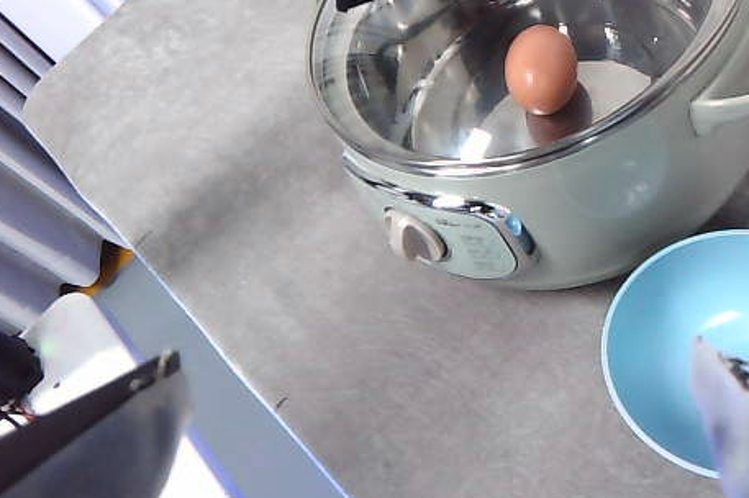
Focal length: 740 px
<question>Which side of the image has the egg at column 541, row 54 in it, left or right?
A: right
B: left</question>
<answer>A</answer>
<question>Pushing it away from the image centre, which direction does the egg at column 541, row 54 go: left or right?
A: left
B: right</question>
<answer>B</answer>
